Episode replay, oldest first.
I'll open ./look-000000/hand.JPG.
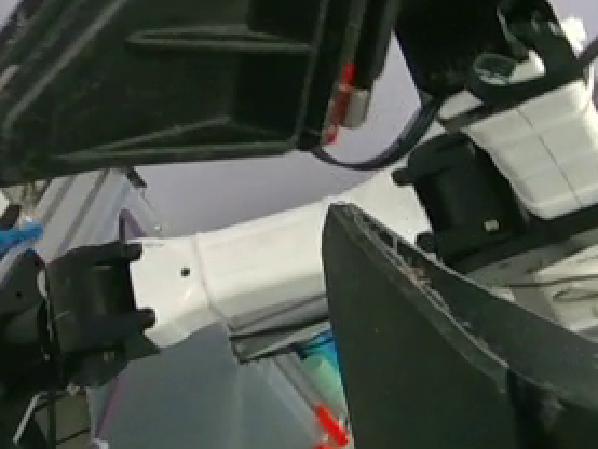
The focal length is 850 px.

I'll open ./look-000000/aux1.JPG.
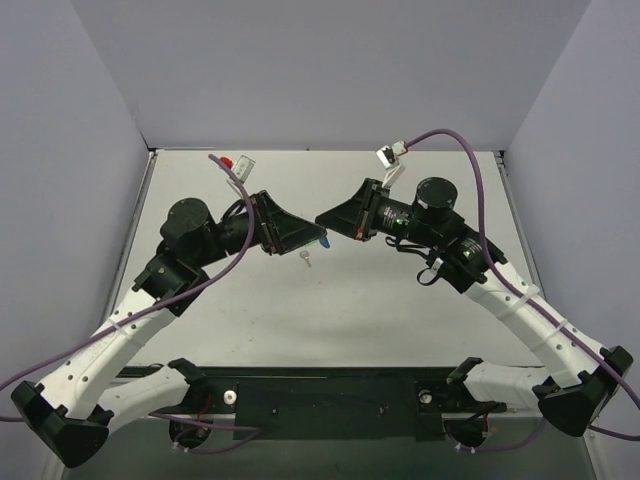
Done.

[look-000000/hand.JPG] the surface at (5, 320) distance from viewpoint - 62 cm
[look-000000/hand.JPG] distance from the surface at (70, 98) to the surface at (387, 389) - 7 cm
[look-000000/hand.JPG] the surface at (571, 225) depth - 51 cm
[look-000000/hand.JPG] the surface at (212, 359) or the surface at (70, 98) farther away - The surface at (212, 359)
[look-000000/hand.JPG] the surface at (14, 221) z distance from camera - 71 cm
